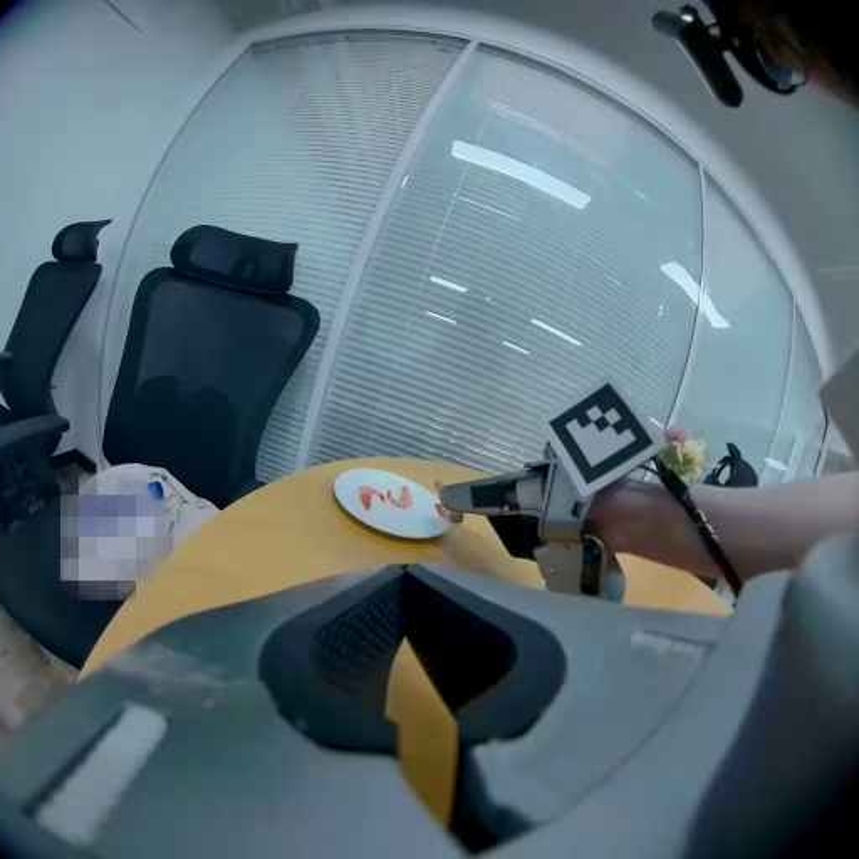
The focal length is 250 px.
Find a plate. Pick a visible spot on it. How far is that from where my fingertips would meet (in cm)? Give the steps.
Where the fingertips would meet: at (411, 548), depth ≈ 11.0 cm
Plate: at (376, 510), depth ≈ 28.0 cm
Ahead = object depth - fingertip depth = 28.0 - 11.0 = 17.0 cm
Right of the fingertips ≈ -2.8 cm
Down from the fingertips ≈ 3.6 cm
Straight-line distance = √(ahead² + right² + down²) = √(17.0² + (-2.8)² + 3.6²) = 17.6 cm
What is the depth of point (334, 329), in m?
0.621
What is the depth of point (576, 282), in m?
0.561
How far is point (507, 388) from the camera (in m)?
0.649
